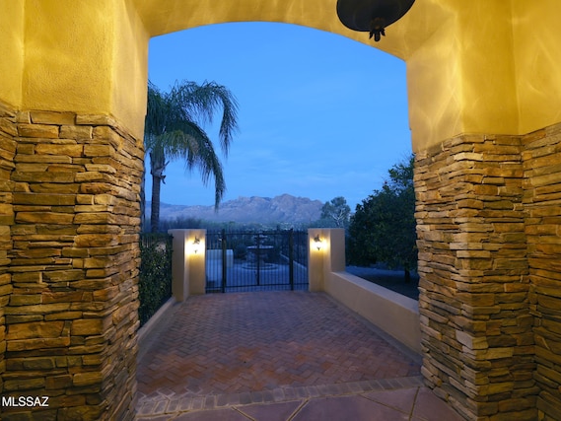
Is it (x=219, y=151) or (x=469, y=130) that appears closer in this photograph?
(x=469, y=130)

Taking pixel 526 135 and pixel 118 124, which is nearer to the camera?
pixel 118 124

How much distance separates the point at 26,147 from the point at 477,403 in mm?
4122

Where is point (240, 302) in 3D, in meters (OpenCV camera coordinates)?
(-1.00, 2.27, 6.69)

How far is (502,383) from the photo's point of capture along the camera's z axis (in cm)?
242

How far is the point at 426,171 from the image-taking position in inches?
118

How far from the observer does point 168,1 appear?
254cm

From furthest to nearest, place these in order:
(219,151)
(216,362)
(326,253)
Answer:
1. (219,151)
2. (326,253)
3. (216,362)

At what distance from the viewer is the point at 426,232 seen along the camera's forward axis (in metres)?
2.96

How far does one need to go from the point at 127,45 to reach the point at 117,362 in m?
2.59

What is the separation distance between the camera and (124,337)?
2.26m

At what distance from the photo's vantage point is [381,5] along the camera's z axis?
170 centimetres

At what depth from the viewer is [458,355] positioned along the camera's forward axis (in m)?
2.54

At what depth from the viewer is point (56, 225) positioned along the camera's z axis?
1.88 meters

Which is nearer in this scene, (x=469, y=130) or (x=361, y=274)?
(x=469, y=130)

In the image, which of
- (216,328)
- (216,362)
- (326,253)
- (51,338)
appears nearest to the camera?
(51,338)

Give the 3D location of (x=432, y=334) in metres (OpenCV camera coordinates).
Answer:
(1.60, 1.31, 2.87)

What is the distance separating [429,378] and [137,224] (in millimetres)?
3412

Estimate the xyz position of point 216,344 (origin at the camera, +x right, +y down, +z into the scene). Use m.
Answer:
(-1.00, 2.10, 4.23)

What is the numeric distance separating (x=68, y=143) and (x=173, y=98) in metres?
6.98

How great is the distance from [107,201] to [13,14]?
4.72ft

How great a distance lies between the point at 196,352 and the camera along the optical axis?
3.96 metres

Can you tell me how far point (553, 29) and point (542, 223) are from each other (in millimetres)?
1656
